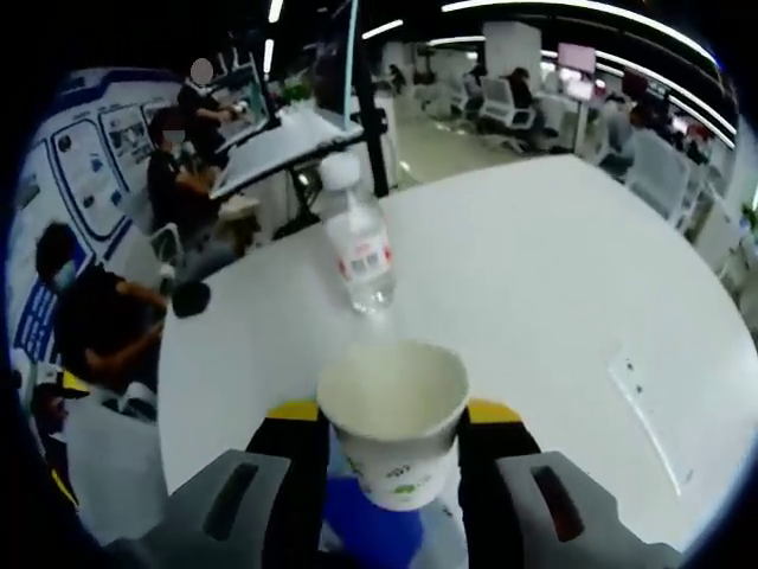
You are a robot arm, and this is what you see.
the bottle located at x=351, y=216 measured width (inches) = 2
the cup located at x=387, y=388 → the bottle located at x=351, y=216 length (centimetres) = 15
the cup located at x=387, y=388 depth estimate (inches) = 4
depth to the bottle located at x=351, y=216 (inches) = 8
